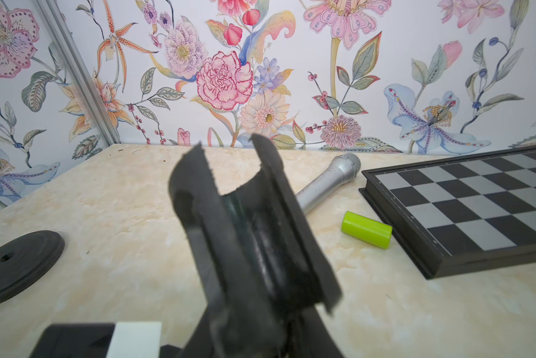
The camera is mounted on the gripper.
<question>Is the gripper currently to the right of the black disc seen at [17, 263], so that it must move left? Return a boolean.</question>
<answer>True</answer>
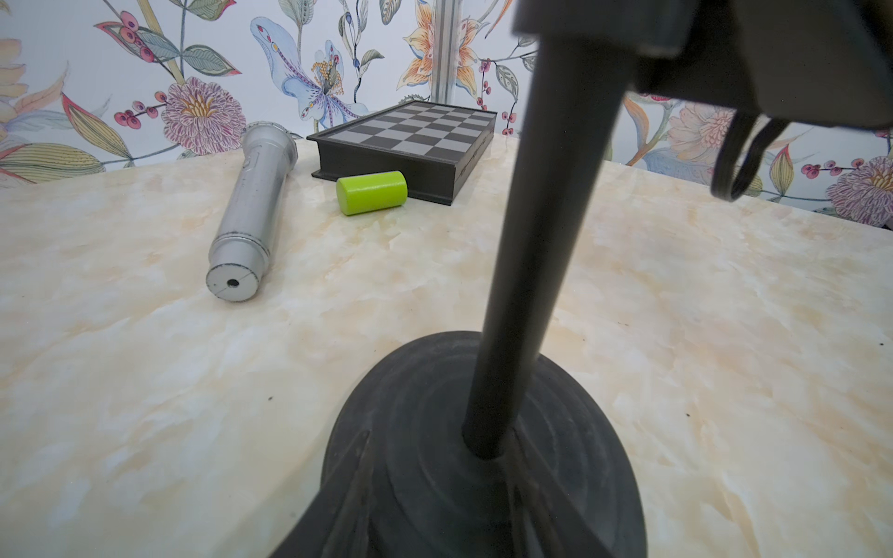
<question>Is the gripper currently to the right of the chessboard seen at [426, 140], so that it must move left? Return a boolean.</question>
<answer>True</answer>
